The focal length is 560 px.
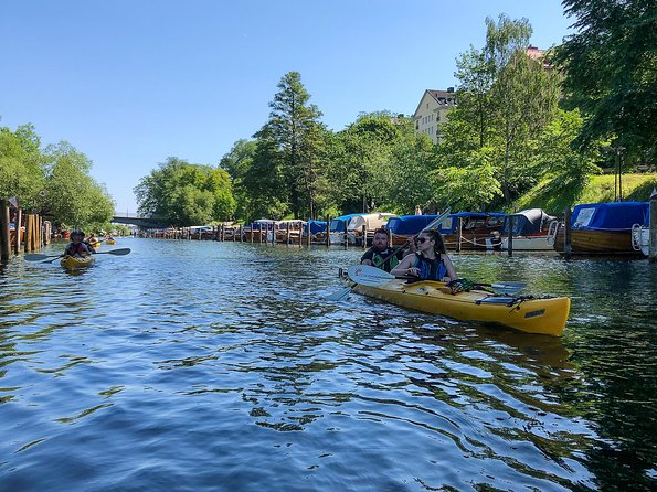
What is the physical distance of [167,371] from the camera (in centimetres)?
666

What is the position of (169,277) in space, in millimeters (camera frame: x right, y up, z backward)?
(-5566, -1102, -19522)

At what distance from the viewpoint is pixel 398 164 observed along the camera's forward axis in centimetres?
5352

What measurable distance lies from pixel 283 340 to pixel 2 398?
152 inches

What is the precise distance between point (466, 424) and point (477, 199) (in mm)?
40786

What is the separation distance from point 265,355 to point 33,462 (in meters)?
3.60

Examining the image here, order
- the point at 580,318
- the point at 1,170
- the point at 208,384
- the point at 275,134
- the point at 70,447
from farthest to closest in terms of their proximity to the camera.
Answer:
the point at 275,134 > the point at 1,170 > the point at 580,318 > the point at 208,384 > the point at 70,447

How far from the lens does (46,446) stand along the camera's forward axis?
4379mm

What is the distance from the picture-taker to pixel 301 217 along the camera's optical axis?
7180 cm

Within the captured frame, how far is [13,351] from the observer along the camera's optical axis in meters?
7.55

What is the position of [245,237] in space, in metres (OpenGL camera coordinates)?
(-10.44, 1.05, -70.26)

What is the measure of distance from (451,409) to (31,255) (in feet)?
74.2

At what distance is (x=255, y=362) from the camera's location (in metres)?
7.07

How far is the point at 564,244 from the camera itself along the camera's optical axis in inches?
996

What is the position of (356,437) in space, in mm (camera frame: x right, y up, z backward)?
(226, -1567, -4541)

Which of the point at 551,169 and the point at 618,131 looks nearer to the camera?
the point at 618,131

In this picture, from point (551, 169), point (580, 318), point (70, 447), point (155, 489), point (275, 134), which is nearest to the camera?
point (155, 489)

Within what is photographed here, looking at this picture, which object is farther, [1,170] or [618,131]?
[1,170]

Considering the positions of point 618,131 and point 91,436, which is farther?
point 618,131

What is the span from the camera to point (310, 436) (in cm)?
459

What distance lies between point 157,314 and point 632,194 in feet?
108

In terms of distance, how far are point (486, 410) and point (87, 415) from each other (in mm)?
3671

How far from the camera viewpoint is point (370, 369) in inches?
265
